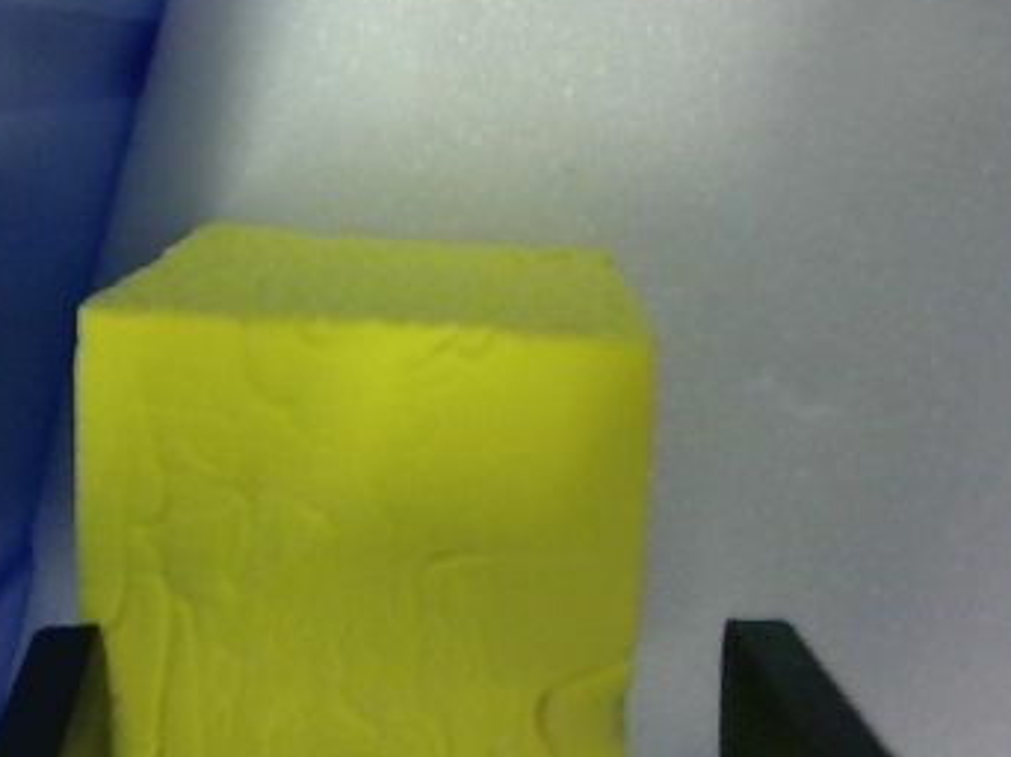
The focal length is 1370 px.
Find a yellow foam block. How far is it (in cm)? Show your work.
Position in the image: (362, 456)
Opposite edges: (79, 545), (637, 585)
Span in the image = sqrt((637 - 79)^2 + (585 - 545)^2) = 559 px
Physical span ≈ 5.7 cm
Distance = focal length * physical span / span in the image = 1370 * 5.7 / 559 = 14.0 cm
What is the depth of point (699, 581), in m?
0.193
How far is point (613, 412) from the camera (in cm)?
13.6
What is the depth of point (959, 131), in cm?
18.2
